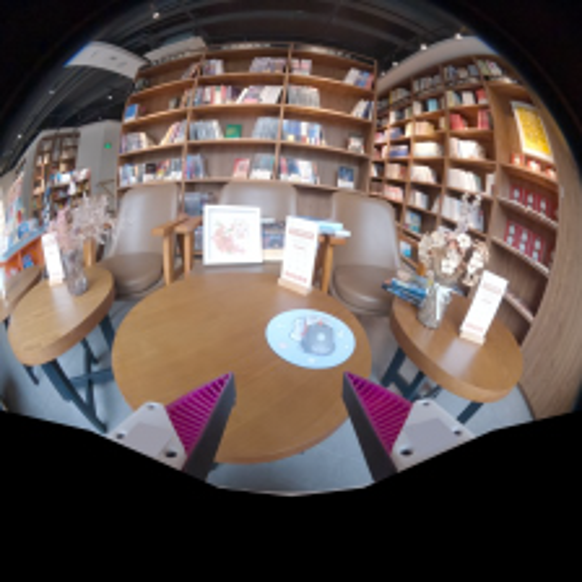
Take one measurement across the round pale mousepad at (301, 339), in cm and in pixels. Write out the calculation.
Actual size ≈ 19.7 cm
Edges: (268, 339), (354, 339)
Apparent size = 354 − 268 = 86 px
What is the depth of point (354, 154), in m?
1.818
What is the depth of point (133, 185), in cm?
169.3
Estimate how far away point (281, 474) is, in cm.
61.6
